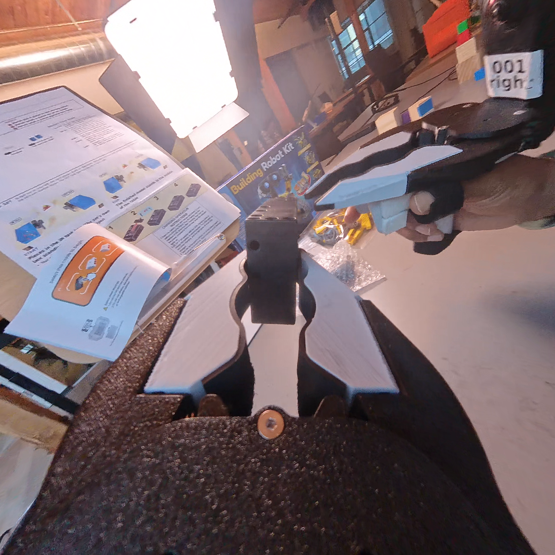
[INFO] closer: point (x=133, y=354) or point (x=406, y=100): Point (x=133, y=354)
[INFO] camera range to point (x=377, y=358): 72 millimetres
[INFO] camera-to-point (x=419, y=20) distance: 3938 millimetres
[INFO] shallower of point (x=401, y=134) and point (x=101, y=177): Point (x=401, y=134)
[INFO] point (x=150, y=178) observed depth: 410 millimetres
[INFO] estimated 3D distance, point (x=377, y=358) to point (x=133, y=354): 76 millimetres
